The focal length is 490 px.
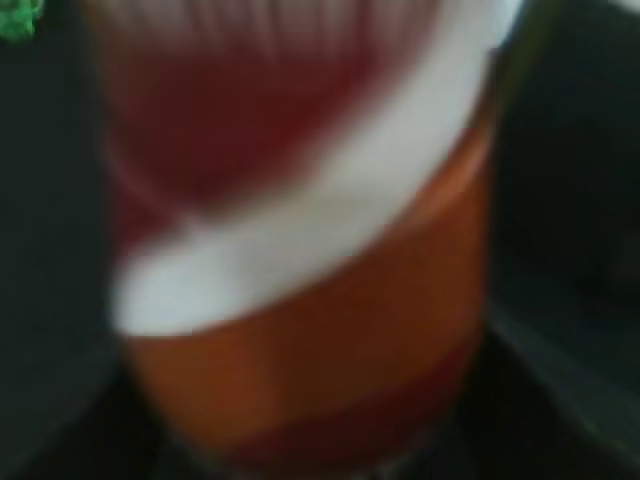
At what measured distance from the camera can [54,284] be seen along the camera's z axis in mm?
112

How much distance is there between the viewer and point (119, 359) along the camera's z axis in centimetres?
8.2

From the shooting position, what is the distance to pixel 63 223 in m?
0.122

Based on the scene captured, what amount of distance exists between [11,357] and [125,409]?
40 mm

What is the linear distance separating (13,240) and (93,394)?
2.56 inches

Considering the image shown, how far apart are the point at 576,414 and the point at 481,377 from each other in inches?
1.00

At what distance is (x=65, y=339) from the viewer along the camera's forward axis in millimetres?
104

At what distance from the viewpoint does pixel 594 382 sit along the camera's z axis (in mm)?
74

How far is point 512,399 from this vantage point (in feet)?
0.264

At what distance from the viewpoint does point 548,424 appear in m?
0.071

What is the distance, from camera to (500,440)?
85 mm

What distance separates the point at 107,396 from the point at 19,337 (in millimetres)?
44

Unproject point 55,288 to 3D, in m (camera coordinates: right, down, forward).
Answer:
(-0.060, 0.015, 0.111)

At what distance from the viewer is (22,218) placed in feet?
0.403

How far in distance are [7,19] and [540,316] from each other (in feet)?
0.892

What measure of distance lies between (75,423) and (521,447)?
66mm

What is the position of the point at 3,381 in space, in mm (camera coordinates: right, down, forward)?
(-64, 32, 99)

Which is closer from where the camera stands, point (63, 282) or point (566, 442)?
point (566, 442)

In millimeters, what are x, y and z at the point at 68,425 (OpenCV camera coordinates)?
(-34, 27, 66)
